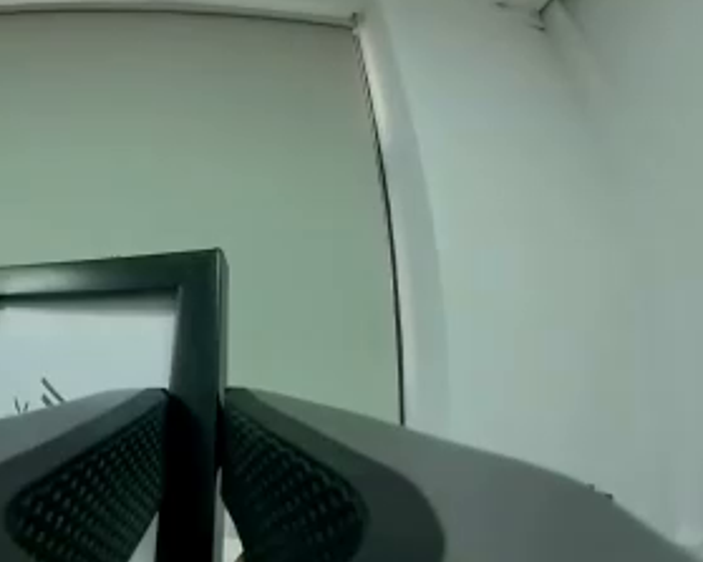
Prompt: What's the distance from my viewpoint to the point at (278, 371)?
a) 109.6 centimetres
b) 25.8 centimetres
c) 12.5 centimetres
d) 53.2 centimetres
Response: a

Prompt: Could you estimate how far the point at (46, 54) is from the camera?
a) 62.6 centimetres
b) 95.1 centimetres
Response: b

Prompt: Guess how far the point at (331, 177) is from the lens.
a) 207.5 centimetres
b) 80.2 centimetres
c) 129.0 centimetres
Response: c

Prompt: What's the distance from my viewpoint to the point at (192, 328)?
a) 6.0 centimetres
b) 11.5 centimetres
Response: b

Prompt: What depth would a depth sensor at the camera report for the point at (369, 139)?
a) 138.6 centimetres
b) 299.0 centimetres
c) 645.1 centimetres
Response: a

Prompt: does the point at (215, 328) sit further than 20 centimetres away from the lens
a) Yes
b) No
Response: b

Prompt: Estimate how far from the lens the point at (464, 94) is.
a) 134.4 centimetres
b) 253.0 centimetres
c) 71.4 centimetres
Response: a

